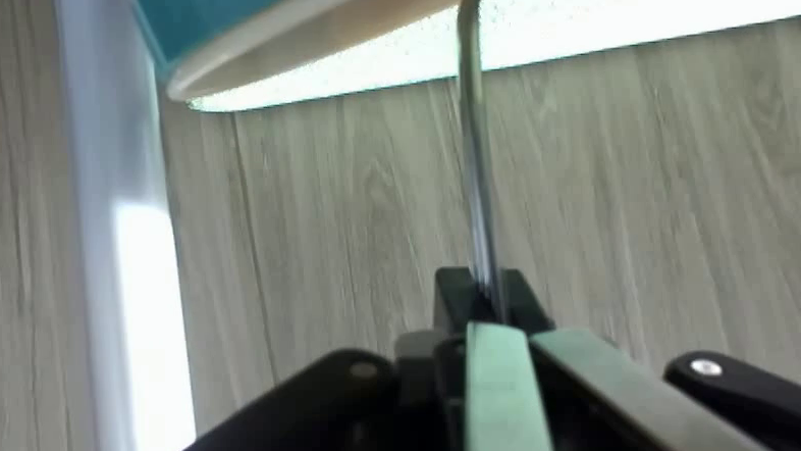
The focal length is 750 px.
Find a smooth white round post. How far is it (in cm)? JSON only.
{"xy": [128, 252], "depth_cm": 18.6}
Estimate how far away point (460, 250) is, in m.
0.658
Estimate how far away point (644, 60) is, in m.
0.673
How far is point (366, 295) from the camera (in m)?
0.656
